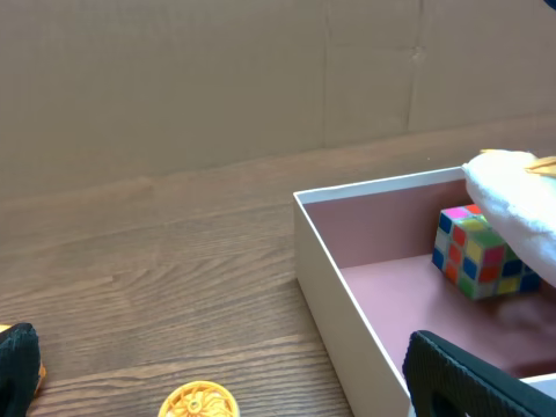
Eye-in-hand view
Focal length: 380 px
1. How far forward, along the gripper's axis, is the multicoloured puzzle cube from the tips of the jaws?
Around 17.7 cm.
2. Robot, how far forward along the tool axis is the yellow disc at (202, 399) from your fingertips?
Around 9.1 cm.
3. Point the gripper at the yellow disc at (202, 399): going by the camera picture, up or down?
Down.
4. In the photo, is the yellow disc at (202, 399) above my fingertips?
No.
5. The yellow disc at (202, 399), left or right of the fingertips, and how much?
1.4 cm to the left.
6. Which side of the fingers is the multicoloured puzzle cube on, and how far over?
19.7 cm to the right.
